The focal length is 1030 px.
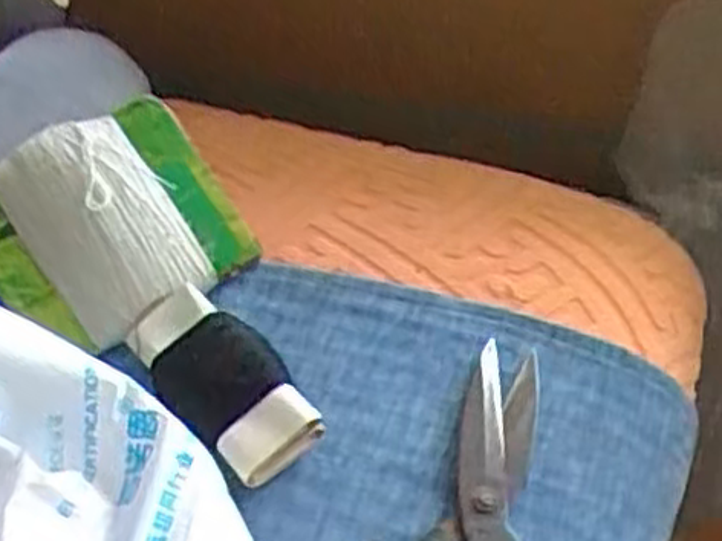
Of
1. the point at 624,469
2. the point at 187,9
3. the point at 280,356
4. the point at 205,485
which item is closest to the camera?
the point at 205,485

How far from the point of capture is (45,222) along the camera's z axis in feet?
1.754

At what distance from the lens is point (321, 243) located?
23.42 inches

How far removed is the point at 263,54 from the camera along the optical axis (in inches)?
23.23

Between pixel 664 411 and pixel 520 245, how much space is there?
4.59 inches

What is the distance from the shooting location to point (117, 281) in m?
0.540

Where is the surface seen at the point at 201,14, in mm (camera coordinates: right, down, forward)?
(-94, -151, 606)

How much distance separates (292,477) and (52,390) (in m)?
0.114

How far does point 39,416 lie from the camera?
0.441m

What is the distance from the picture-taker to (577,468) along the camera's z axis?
0.466 m

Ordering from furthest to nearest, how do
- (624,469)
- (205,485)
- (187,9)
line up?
(187,9) → (624,469) → (205,485)

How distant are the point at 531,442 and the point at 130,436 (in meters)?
0.180

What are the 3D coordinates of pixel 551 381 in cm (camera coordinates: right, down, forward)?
(9.2, 5.4, 49.9)

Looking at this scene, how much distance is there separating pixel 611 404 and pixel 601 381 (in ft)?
0.042

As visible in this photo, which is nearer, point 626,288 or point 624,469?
point 624,469

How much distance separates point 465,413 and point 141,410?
0.483ft

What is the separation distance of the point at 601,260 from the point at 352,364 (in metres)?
0.154

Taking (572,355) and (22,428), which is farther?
(572,355)

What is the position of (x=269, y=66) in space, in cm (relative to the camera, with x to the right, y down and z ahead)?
(-5.3, -11.9, 59.9)

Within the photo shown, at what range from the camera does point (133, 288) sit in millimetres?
541

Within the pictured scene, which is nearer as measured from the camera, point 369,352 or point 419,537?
point 419,537

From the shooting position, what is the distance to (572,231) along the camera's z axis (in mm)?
567

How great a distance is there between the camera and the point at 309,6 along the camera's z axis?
0.517m
